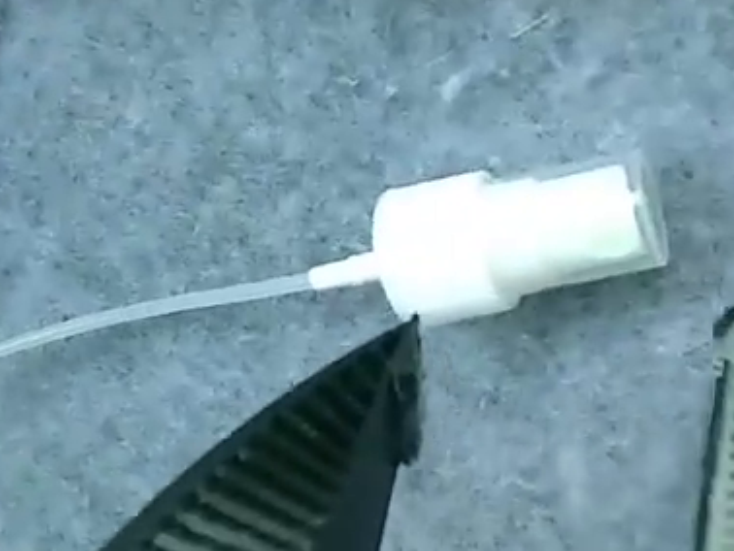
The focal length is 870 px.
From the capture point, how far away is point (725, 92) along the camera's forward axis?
12.5 cm

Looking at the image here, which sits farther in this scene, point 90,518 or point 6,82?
point 90,518

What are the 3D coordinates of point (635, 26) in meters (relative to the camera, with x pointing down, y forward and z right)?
(-0.037, 0.126, 0.040)

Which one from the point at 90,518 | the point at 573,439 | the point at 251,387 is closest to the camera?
the point at 573,439

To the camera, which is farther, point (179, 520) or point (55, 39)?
point (55, 39)

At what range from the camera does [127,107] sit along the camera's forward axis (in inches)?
6.39

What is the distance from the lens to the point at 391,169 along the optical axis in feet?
0.490

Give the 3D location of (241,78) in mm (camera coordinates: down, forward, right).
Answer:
(-34, 152, -22)

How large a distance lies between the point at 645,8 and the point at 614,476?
0.085m

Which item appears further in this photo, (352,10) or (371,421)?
(352,10)

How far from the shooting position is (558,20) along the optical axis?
12.9 cm

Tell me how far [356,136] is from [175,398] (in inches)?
2.92

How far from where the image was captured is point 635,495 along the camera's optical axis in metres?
0.161

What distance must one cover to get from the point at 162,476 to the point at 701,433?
0.116 m

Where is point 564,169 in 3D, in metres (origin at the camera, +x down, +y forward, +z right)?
(-0.016, 0.134, 0.031)

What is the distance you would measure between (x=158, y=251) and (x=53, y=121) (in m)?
0.031

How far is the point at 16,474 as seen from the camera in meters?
0.217

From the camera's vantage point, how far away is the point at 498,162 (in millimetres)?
142

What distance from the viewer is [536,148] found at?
0.139 meters

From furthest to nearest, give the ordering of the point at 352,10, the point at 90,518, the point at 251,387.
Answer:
1. the point at 90,518
2. the point at 251,387
3. the point at 352,10

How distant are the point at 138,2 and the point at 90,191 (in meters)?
0.040

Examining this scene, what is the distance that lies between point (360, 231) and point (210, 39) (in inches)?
1.64

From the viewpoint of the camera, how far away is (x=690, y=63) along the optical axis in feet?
0.410
